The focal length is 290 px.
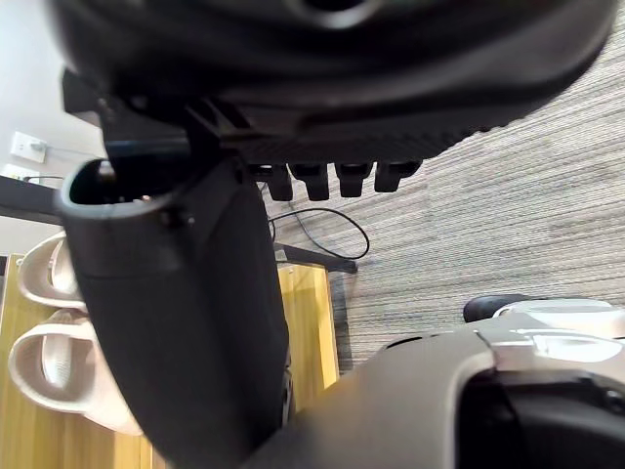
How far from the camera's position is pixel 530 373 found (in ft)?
0.233

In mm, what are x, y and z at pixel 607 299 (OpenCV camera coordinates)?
(428, 91, 430)

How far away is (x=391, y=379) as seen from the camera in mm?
79

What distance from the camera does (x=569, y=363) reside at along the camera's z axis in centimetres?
7.6

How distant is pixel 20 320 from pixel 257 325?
46.8 cm

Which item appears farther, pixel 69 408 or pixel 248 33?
pixel 69 408

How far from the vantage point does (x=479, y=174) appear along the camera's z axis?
1.827 feet

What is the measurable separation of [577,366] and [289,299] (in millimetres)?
510

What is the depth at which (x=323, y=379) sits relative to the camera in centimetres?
56.7

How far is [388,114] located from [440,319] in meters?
0.578

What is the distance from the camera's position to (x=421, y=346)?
99mm

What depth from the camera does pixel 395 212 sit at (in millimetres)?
638

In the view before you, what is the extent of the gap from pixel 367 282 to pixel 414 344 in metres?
0.553

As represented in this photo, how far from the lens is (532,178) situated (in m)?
0.509

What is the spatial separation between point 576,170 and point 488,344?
1.826 feet

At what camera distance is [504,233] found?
51.8 centimetres

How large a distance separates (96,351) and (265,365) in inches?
12.82

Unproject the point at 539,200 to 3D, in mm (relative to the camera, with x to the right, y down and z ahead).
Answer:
(374, -64, 498)

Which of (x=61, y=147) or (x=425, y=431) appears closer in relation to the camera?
(x=425, y=431)

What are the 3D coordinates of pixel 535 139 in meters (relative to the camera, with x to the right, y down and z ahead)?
(0.380, -0.174, 0.515)

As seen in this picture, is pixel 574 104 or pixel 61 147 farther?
pixel 61 147

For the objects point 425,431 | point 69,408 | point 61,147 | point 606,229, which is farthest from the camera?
point 61,147

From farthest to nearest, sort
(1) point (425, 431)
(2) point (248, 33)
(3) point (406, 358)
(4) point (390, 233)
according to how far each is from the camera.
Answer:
(4) point (390, 233) → (3) point (406, 358) → (1) point (425, 431) → (2) point (248, 33)
